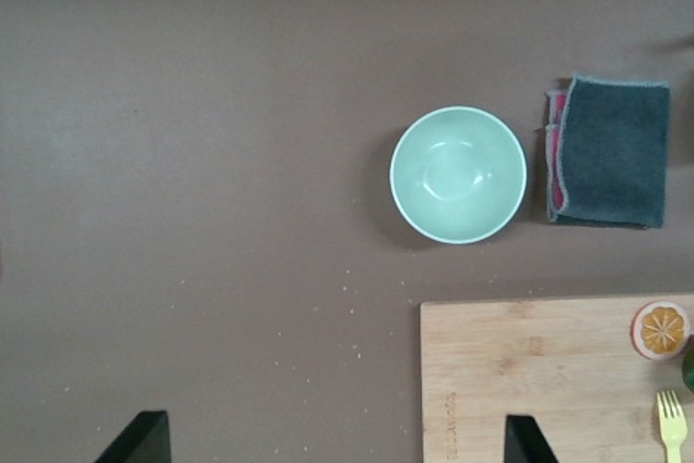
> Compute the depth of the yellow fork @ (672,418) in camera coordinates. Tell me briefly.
The yellow fork @ (672,418) sits about 0.548 m away.
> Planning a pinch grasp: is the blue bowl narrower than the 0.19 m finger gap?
yes
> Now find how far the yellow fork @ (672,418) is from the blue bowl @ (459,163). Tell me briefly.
I get 0.323 m.
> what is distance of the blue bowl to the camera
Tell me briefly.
0.533 m or so.
